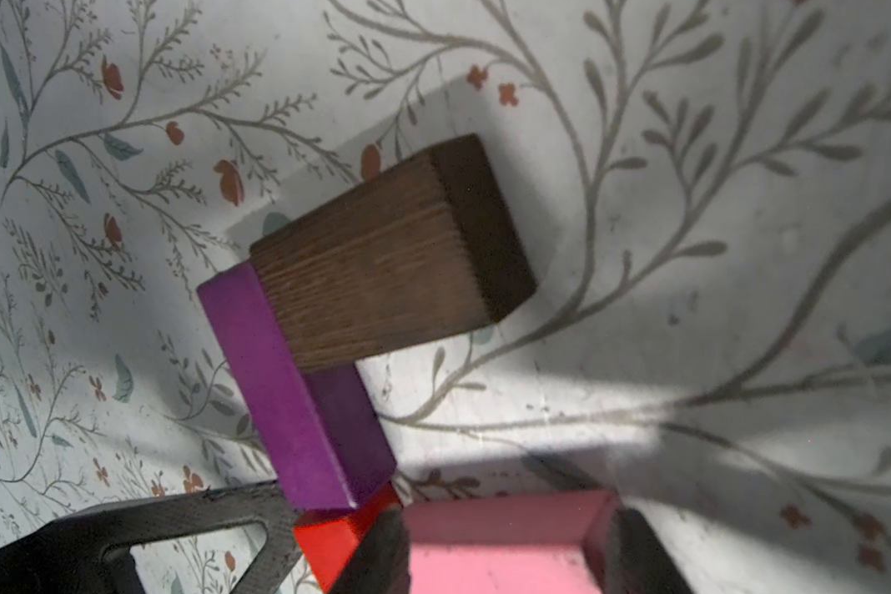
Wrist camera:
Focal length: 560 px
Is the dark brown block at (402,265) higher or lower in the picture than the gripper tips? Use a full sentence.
The dark brown block at (402,265) is higher in the picture.
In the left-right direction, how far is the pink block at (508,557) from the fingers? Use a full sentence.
The left-right offset of the pink block at (508,557) with respect to the end effector is 0.2 cm to the left.
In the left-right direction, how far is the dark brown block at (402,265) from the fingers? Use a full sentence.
The left-right offset of the dark brown block at (402,265) with respect to the end effector is 2.0 cm to the left.
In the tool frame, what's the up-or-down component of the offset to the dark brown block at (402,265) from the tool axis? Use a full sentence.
The up/down offset of the dark brown block at (402,265) from the tool axis, in the tool frame, is 3.9 cm up.
